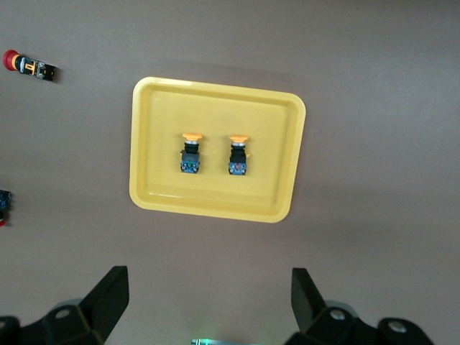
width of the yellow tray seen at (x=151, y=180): 33.5 centimeters.
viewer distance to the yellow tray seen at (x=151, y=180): 59.4 centimeters.
